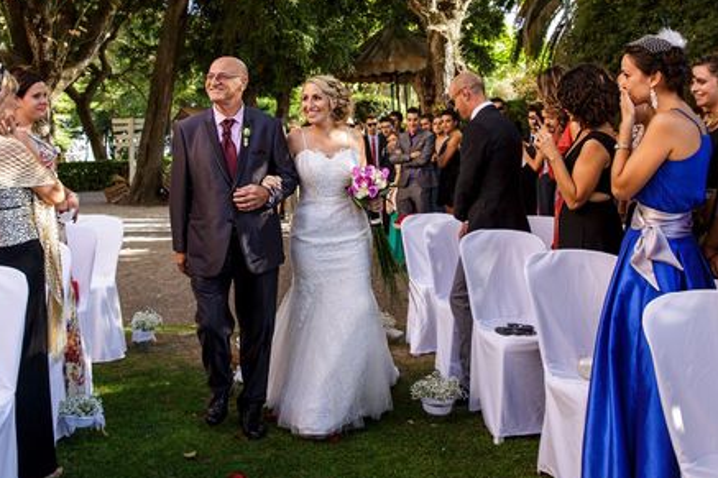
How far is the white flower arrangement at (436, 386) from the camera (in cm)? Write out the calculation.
Endpoints: (410, 387), (462, 389)
True span ≈ 31.4 cm
Span in the image = √((462 - 410)² + (389 - 387)²) = 52 px
Focal length ≈ 890 px
Depth = focal length · true span / span in the image = 890 · 31.4 / 52 = 537.4 cm
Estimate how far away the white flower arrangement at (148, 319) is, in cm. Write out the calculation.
Endpoints: (130, 321), (162, 321)
True span ≈ 27.1 cm
Span in the image = 162 - 130 = 32 px
Depth = focal length · true span / span in the image = 890 · 27.1 / 32 = 753.7 cm
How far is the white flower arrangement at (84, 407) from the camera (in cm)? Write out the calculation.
Endpoints: (60, 407), (102, 405)
True span ≈ 24.7 cm
Span in the image = √((102 - 60)² + (407 - 405)²) = 42 px
Depth = focal length · true span / span in the image = 890 · 24.7 / 42 = 523.4 cm
